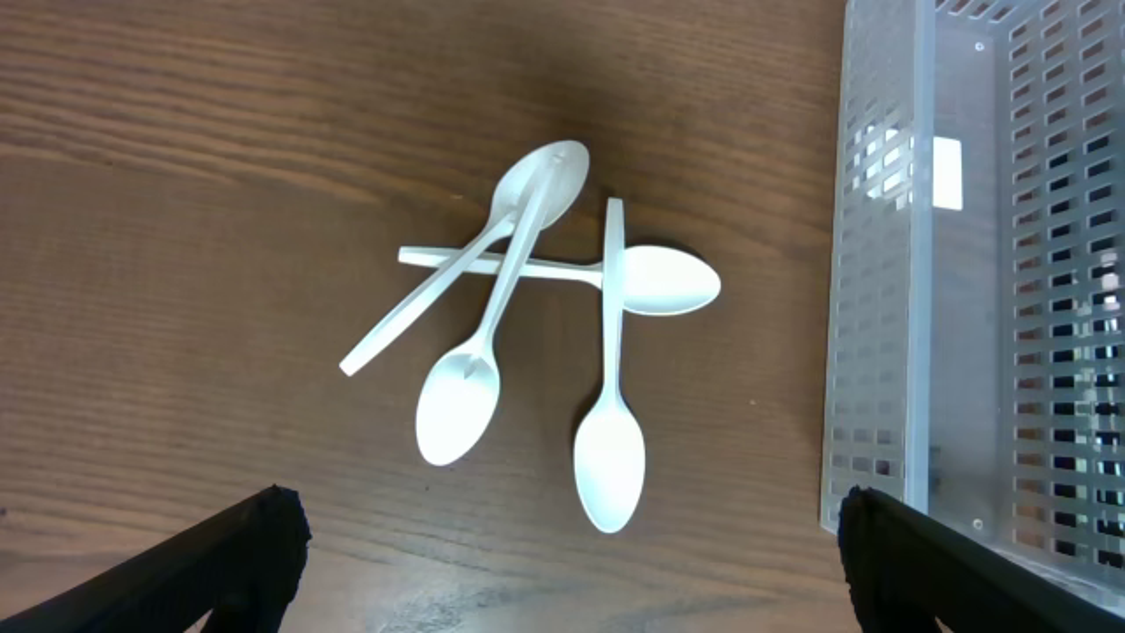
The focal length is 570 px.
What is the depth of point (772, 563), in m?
0.29
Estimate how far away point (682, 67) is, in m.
0.34
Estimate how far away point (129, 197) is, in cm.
29.1
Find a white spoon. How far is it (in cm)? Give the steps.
Position in the image: (607, 440)
Edge pixels: (609, 201), (609, 531)
Size in the image = 531 - 201 = 330 px
Real size ≈ 16.9 cm
Depth = focal length · real size / size in the image = 570 · 16.9 / 330 = 29.2 cm
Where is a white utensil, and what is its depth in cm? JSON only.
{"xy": [674, 283], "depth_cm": 30.1}
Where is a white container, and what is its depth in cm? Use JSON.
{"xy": [974, 403], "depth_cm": 31.8}
